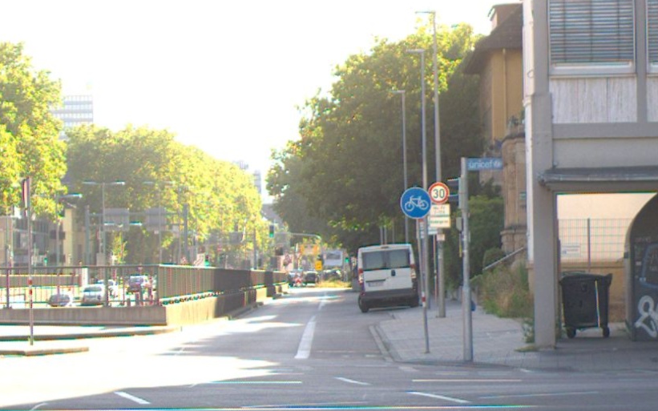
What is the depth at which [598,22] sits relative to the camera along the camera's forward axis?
49.7 meters

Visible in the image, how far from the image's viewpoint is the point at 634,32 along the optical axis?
49.6m

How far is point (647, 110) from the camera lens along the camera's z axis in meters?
49.6

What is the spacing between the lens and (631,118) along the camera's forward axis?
163 feet
